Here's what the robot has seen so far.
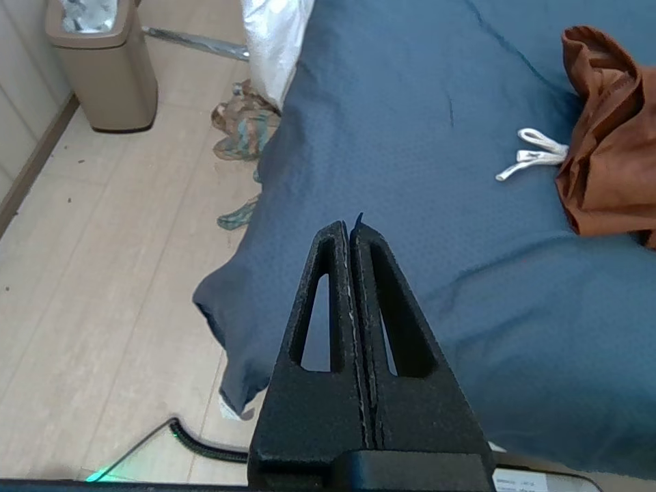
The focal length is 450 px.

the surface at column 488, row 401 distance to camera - 45 cm
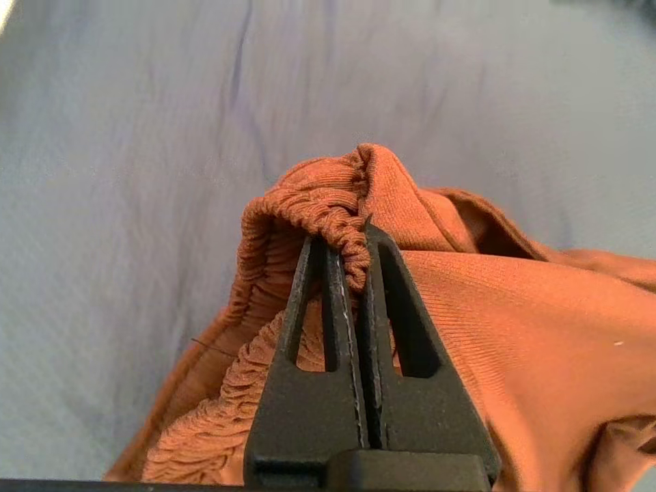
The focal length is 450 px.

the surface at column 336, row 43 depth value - 43 cm
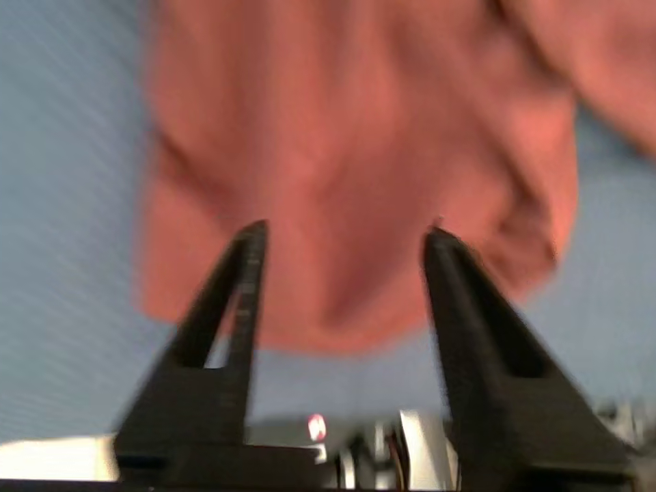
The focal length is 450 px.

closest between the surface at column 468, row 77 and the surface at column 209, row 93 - The surface at column 209, row 93
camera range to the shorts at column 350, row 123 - 20 cm
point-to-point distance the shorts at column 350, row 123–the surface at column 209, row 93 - 6 cm
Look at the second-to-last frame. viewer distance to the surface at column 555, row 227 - 51 cm
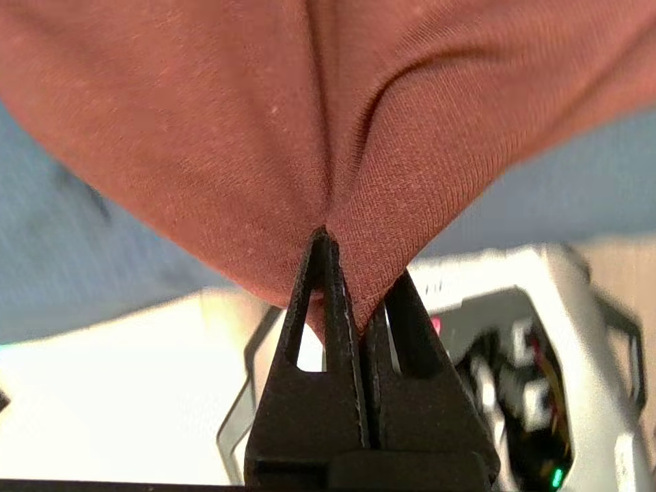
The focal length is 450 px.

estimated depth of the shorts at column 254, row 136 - 14 cm
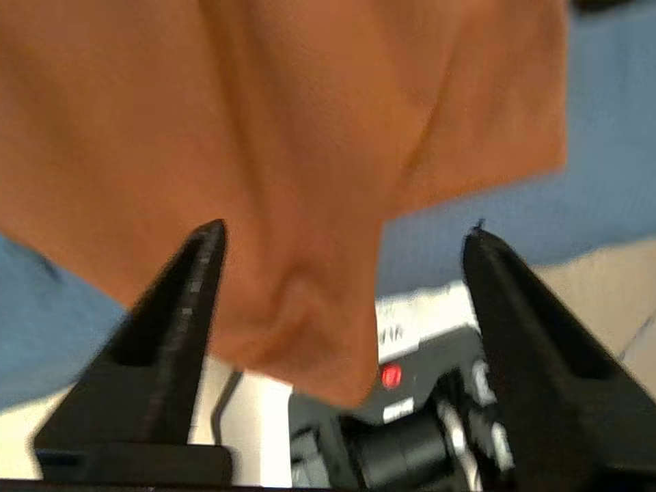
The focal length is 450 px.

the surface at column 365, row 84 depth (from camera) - 18 cm
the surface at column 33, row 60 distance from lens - 15 cm
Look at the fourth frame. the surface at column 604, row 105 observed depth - 17 cm
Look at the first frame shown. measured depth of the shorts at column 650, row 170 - 46 cm
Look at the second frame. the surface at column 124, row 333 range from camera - 30 cm
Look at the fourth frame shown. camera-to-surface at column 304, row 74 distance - 14 cm
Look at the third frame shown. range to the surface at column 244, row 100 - 20 cm
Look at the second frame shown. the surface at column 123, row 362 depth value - 30 cm
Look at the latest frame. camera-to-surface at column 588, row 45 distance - 23 cm
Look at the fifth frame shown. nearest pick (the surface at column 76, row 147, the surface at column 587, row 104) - The surface at column 76, row 147
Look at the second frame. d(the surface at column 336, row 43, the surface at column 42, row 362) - 36 cm
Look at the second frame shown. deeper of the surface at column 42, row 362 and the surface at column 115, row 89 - The surface at column 115, row 89
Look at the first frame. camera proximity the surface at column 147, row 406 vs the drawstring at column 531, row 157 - The drawstring at column 531, row 157
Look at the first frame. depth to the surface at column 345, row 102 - 51 cm
